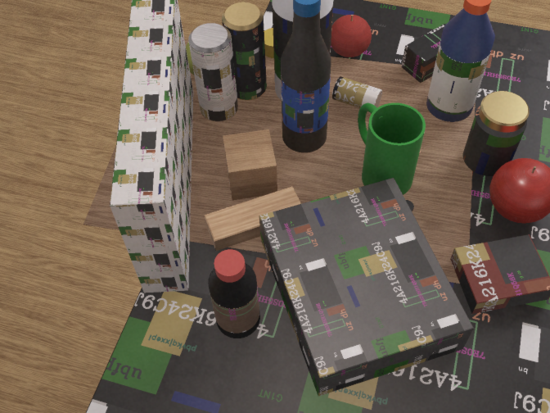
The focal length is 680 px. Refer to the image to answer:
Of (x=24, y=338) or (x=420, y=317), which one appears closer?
(x=420, y=317)

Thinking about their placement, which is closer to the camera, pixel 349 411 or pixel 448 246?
pixel 349 411

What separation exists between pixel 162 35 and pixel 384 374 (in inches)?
17.67

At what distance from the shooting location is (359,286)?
2.403 feet

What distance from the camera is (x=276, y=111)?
0.952 metres

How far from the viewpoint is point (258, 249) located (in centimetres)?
82.7

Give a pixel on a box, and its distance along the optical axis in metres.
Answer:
(362, 286), 0.732 metres

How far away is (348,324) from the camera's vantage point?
0.708 meters

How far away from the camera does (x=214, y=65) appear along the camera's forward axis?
0.854 meters

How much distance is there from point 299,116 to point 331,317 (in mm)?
267

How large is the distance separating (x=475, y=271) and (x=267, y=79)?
408 millimetres

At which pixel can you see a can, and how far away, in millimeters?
(247,48), 881 millimeters

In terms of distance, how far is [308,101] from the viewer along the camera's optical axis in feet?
2.716

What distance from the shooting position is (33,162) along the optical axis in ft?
5.857

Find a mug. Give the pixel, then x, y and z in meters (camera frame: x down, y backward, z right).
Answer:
[386, 153], at (-0.061, -0.794, 0.129)

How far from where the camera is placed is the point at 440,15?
1055mm

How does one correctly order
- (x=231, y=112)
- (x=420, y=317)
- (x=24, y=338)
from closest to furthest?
(x=420, y=317)
(x=231, y=112)
(x=24, y=338)

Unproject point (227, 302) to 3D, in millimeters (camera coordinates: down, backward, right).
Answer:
(97, -691, -48)

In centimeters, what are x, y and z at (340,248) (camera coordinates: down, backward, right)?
(4.7, -75.9, 7.3)

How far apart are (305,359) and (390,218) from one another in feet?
0.608
